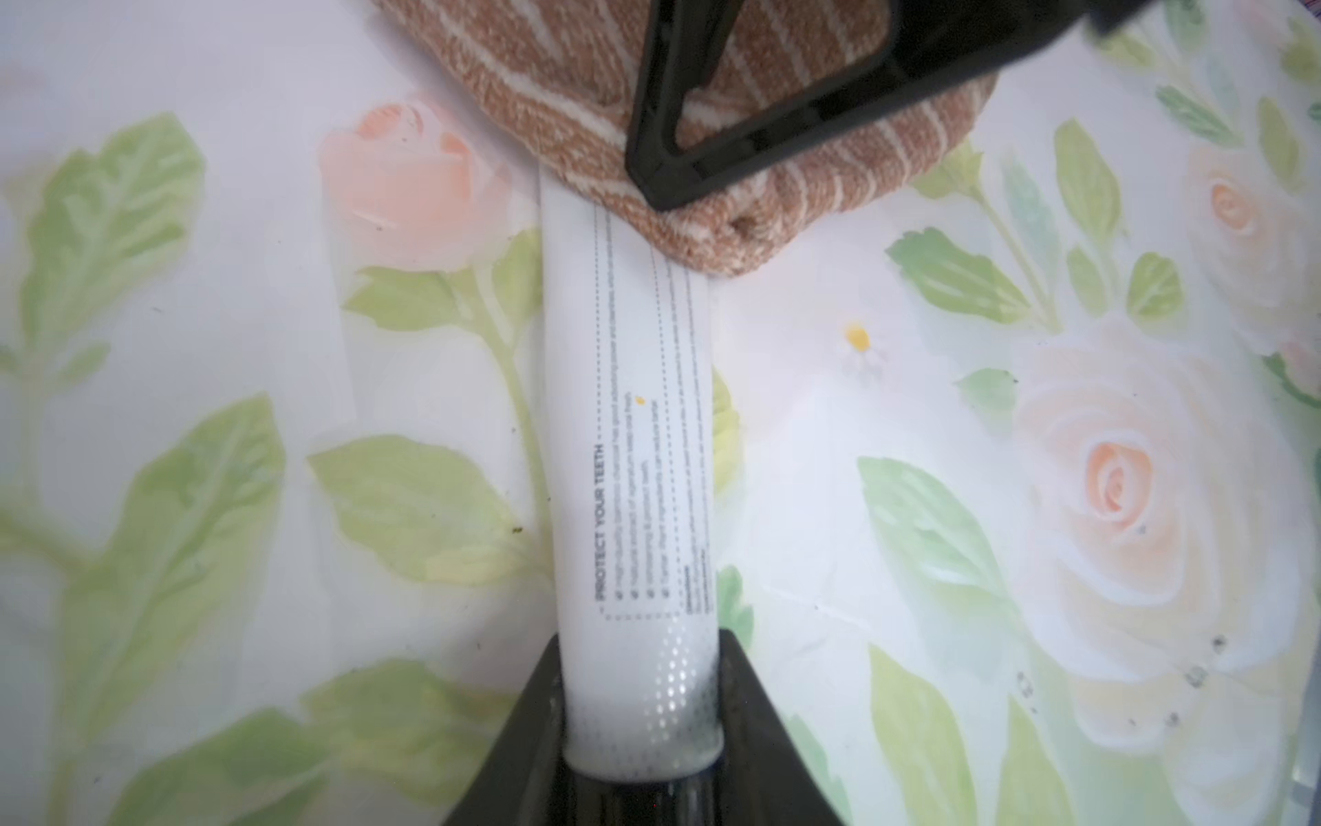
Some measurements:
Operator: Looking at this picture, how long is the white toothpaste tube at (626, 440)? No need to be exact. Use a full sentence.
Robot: The maximum extent of the white toothpaste tube at (626, 440) is roughly 0.11 m.
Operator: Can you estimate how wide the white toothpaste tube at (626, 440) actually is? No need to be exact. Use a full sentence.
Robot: To fit around the white toothpaste tube at (626, 440), the fingers should spread 0.04 m.
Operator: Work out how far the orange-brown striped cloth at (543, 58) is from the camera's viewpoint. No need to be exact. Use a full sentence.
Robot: The depth of the orange-brown striped cloth at (543, 58) is 0.11 m.
